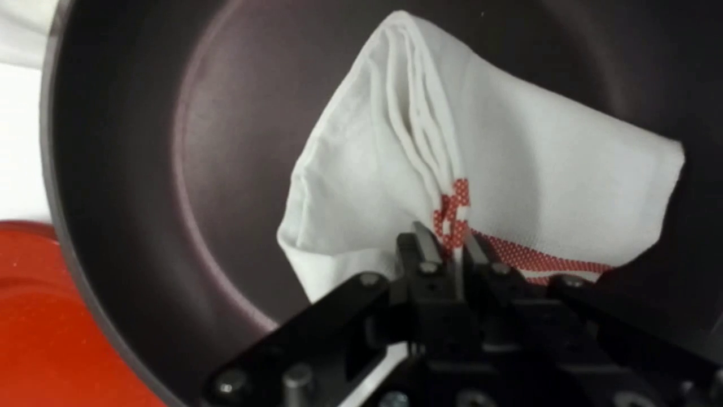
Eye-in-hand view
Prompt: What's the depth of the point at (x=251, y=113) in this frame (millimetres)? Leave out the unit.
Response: 236

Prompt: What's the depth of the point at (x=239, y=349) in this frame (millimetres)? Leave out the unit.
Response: 245

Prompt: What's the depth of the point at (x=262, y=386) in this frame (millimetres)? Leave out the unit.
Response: 82

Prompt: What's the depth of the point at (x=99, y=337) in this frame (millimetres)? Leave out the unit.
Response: 270

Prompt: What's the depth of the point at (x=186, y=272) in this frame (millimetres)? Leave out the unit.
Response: 249

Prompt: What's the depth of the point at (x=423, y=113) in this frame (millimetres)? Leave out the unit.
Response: 155

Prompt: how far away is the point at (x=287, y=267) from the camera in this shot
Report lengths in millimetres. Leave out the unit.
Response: 248

